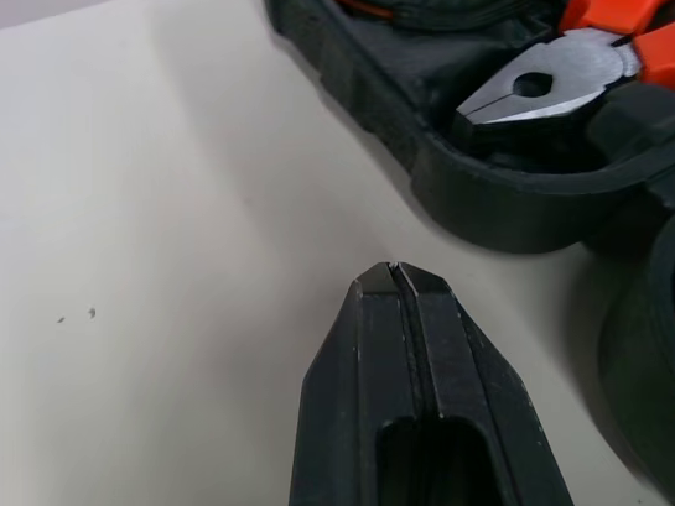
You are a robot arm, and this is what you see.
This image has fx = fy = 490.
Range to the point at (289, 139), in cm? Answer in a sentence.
Looking through the camera, the point at (289, 139) is about 12.9 cm away.
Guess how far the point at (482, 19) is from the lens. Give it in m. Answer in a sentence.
The estimated depth of the point at (482, 19) from the camera is 0.126 m.
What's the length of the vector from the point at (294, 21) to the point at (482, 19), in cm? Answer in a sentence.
The Euclidean distance from the point at (294, 21) to the point at (482, 19) measures 5.0 cm.
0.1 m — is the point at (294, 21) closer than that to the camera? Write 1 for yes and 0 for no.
0
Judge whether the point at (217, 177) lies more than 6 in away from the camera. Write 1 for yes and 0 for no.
0
